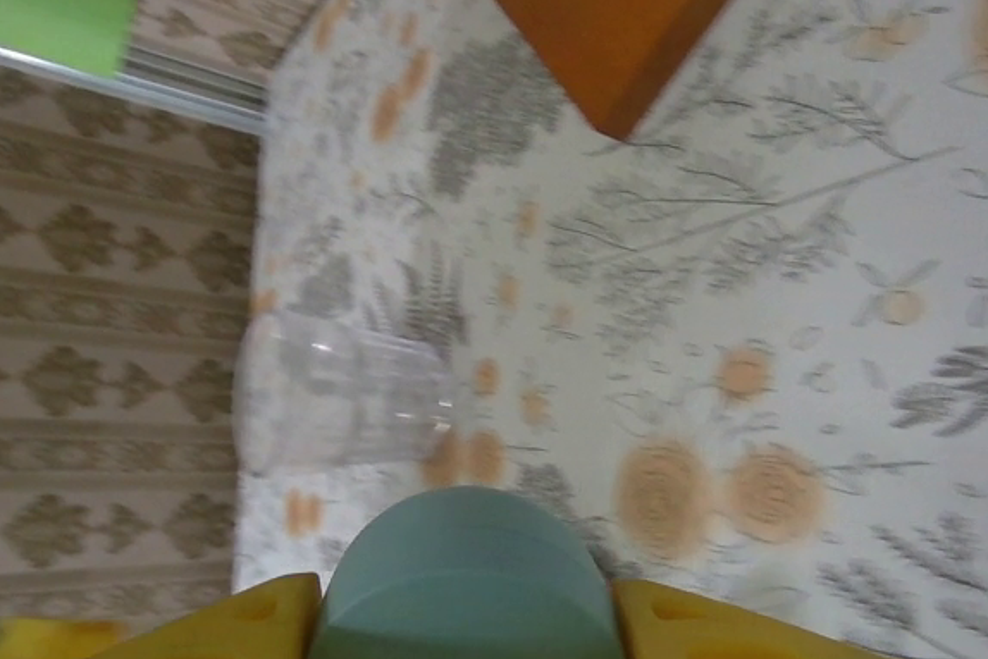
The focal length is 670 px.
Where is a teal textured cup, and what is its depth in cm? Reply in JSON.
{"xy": [467, 649], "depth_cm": 7.3}
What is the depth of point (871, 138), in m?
0.186
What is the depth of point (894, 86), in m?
0.182
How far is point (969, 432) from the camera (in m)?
0.161
